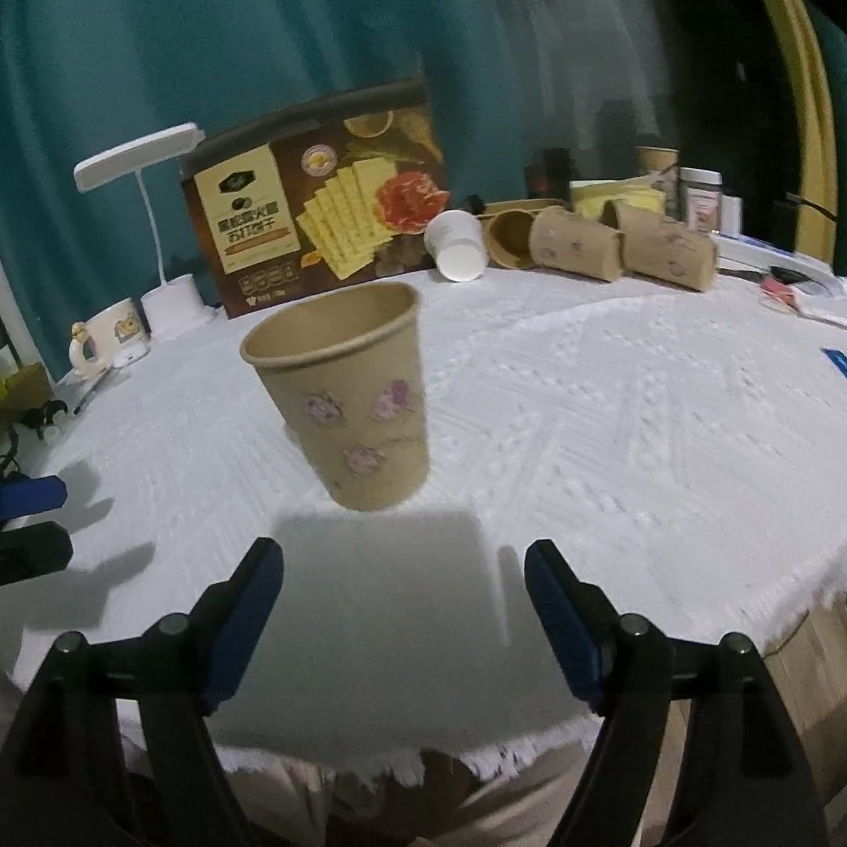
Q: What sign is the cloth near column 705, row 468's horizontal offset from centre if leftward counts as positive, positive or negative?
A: negative
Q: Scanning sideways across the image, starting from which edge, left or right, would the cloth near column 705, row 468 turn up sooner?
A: right
